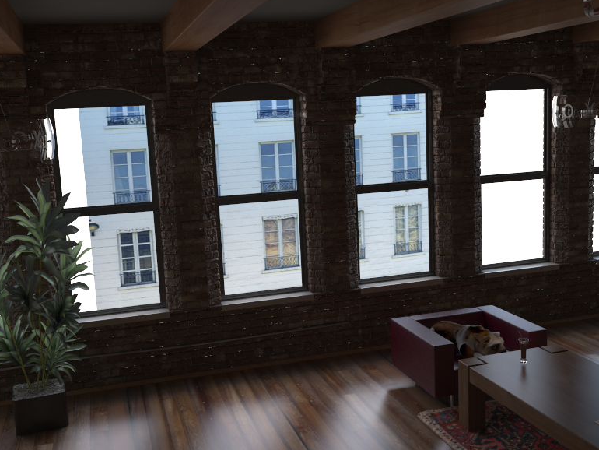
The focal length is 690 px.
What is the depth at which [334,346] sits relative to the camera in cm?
721

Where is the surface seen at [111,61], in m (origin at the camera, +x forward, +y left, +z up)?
(6.15, 1.69, 1.47)

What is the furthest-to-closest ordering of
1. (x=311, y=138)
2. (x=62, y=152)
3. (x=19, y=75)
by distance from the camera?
(x=311, y=138) → (x=62, y=152) → (x=19, y=75)

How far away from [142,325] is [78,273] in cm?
79

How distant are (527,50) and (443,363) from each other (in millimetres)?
3651

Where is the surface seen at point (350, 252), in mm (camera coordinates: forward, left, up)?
(7155, -527, -286)

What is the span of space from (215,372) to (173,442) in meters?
1.45

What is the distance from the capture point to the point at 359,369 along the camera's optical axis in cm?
681

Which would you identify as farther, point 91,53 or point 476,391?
point 91,53

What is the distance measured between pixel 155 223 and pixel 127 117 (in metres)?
1.04

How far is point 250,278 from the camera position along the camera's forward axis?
7028 mm

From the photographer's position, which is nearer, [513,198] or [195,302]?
[195,302]

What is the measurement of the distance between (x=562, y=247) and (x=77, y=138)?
5405 millimetres

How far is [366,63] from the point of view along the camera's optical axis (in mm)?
6857

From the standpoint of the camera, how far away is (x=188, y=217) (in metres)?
6.58

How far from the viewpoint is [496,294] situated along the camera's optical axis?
7.70 m

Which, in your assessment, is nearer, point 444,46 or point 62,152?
point 62,152

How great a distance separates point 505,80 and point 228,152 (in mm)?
3163

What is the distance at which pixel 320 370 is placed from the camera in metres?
6.84

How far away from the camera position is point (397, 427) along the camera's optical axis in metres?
5.52

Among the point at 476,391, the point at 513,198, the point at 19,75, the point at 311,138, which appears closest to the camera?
the point at 476,391

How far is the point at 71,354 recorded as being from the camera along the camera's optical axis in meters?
6.18

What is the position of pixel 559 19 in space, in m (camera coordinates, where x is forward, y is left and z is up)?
(5.45, -2.05, 1.62)
